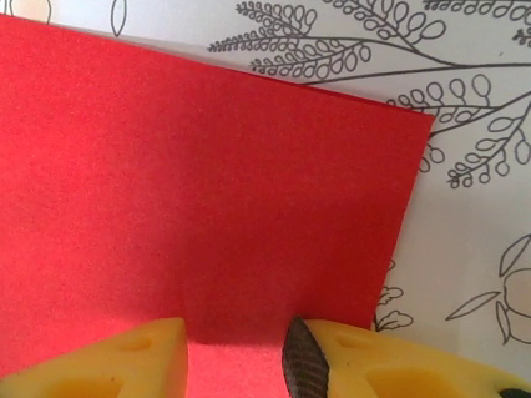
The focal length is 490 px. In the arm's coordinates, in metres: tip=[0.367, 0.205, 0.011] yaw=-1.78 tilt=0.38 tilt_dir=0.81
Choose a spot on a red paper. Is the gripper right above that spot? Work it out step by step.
Red paper: pixel (121, 186)
Spot straight below the gripper: (246, 337)
Offset right in the image ≈ -0.023 m
Offset up in the image ≈ 0.029 m
Image right, in the arm's axes = (cos(yaw), sin(yaw)) = (cos(-1.78), sin(-1.78)) = (-0.208, -0.978)
Image up, in the arm's axes = (-sin(yaw), cos(yaw)) = (0.978, -0.208)
Move = offset right · image right + offset up · image up = -0.023 · (-0.208, -0.978) + 0.029 · (0.978, -0.208) = (0.033, 0.016) m
Target = tip + move = (0.367, 0.205) + (0.033, 0.016) = (0.400, 0.221) m
Distance to move = √(0.033² + 0.016²) = 0.037 m
Lined up (within 0.02 m)? 0.037 ≥ 0.02, so no
